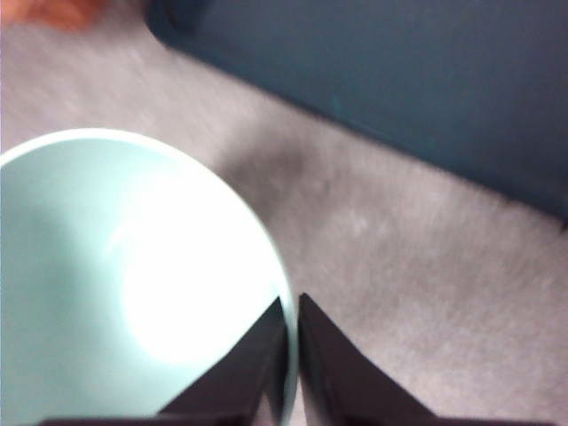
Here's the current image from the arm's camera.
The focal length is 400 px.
Comparing the surface at (406,211) with the surface at (205,98), the nearer to the camera is the surface at (406,211).
From the camera's viewpoint, the farther of the surface at (49,330) and the surface at (442,335) is the surface at (442,335).
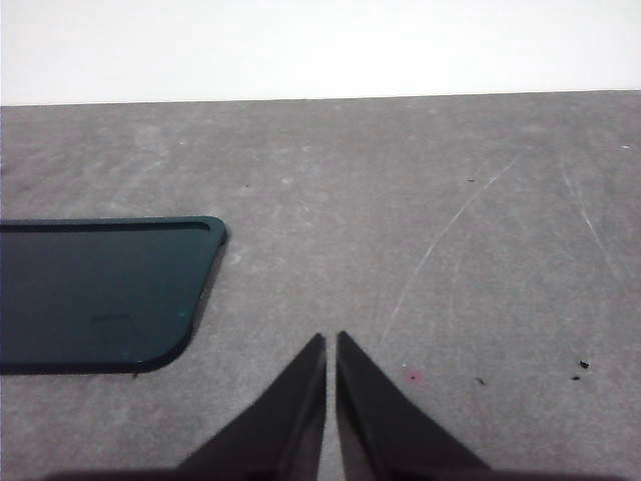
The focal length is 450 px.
Comparing the surface at (469,272) with the surface at (57,120), the nearer to the camera is the surface at (469,272).
From the camera's viewpoint, the farther of the surface at (32,260) and the surface at (245,99) is the surface at (245,99).
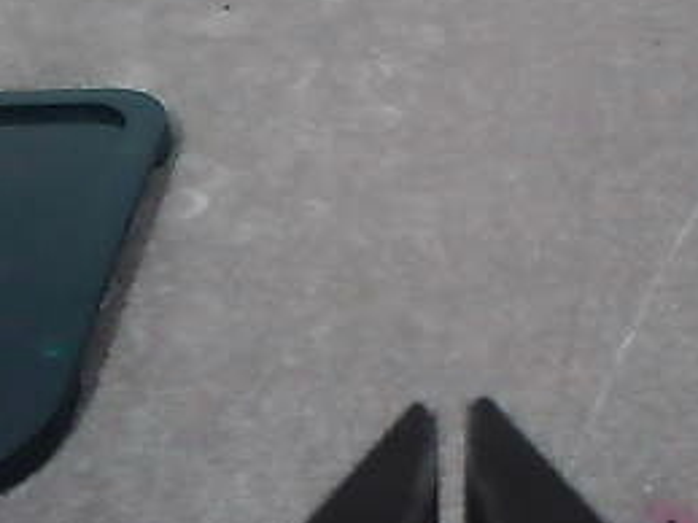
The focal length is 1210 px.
Comparing the surface at (4,173) with the surface at (114,451), the nearer to the camera is the surface at (114,451).
From the camera's viewpoint, the farther of the surface at (354,74) and the surface at (98,443) is the surface at (354,74).
